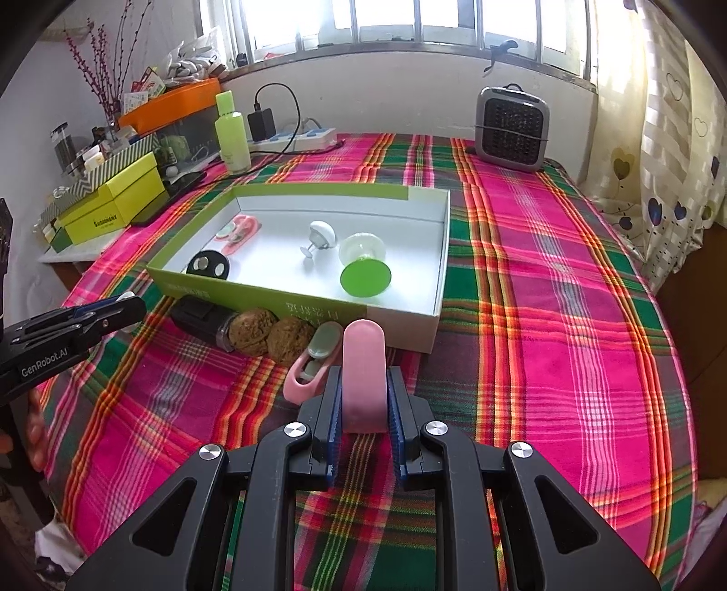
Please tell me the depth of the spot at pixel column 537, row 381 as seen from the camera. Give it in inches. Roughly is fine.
Depth: 6 in.
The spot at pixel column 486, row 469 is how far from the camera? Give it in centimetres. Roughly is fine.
About 6 cm from the camera.
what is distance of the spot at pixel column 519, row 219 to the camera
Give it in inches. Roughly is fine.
Somewhere near 10 in.
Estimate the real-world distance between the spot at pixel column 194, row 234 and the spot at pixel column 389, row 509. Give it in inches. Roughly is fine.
~11 in
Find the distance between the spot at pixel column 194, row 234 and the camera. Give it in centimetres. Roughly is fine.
24 cm.
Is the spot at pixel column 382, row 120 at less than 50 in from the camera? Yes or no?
yes
